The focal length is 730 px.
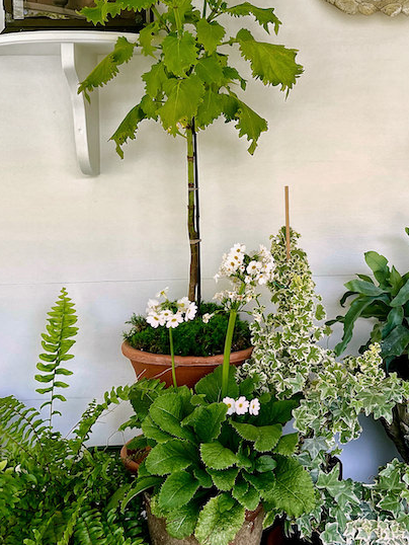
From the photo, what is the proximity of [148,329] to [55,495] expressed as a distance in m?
0.40

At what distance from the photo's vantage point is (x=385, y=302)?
5.09ft

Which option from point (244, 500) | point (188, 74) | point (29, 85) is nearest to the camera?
point (244, 500)

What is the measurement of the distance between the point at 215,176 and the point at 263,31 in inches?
14.3

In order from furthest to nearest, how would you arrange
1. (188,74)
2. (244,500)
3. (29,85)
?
(29,85), (188,74), (244,500)

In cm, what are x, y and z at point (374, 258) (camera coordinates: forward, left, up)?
(161, -38, 3)

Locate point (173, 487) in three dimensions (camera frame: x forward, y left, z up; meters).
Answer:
(1.20, 0.05, -0.34)

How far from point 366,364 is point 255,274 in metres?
0.28

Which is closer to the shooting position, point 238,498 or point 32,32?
point 238,498

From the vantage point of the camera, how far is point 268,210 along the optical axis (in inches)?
68.8

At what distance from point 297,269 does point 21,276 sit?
699mm

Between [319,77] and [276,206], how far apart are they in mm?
323

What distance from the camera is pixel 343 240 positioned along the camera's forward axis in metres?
1.75

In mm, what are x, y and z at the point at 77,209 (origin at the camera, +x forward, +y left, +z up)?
(1768, 303, 153)

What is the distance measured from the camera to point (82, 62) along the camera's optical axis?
1.58 meters

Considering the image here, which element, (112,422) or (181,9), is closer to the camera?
(181,9)

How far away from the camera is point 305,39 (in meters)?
1.68

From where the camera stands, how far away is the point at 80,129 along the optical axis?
1.62 m

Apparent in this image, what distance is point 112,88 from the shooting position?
1715 mm

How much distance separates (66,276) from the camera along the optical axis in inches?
70.4

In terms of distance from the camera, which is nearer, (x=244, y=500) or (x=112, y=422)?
(x=244, y=500)

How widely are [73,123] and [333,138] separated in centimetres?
61

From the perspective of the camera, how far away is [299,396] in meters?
1.52
